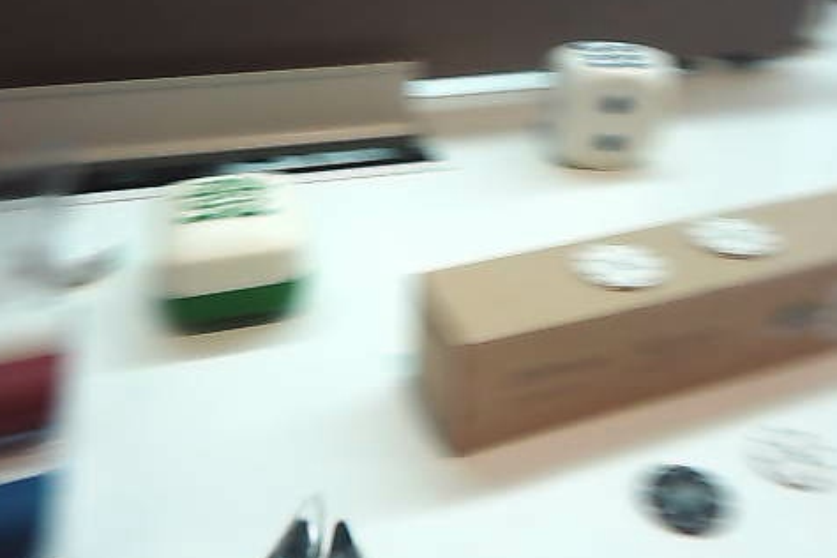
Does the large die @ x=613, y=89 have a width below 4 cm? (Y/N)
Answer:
N
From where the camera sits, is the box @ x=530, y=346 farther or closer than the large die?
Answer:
Closer
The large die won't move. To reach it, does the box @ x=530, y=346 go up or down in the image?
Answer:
Up
